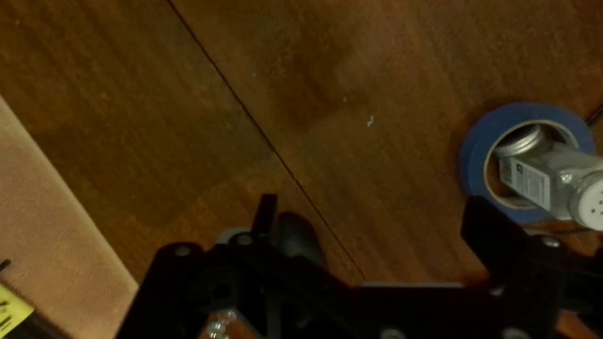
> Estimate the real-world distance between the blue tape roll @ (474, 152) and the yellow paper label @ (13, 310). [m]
around 0.484 m
